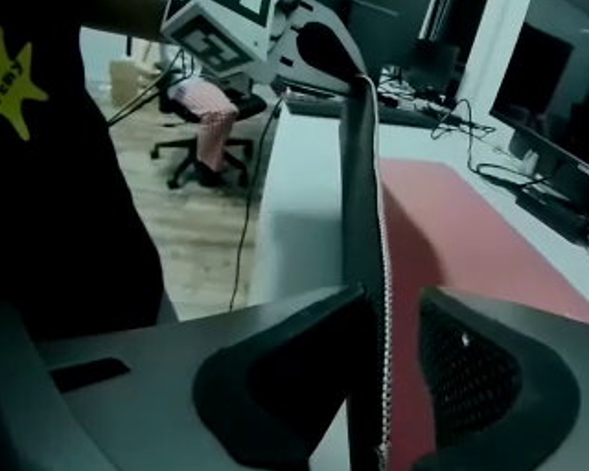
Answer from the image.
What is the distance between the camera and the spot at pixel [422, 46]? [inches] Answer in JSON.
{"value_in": 37.2}
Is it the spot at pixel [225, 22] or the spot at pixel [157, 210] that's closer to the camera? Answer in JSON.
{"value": "spot at pixel [225, 22]"}
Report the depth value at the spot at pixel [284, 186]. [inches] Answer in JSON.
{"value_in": 14.6}
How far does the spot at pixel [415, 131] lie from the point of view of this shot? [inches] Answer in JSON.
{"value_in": 24.5}
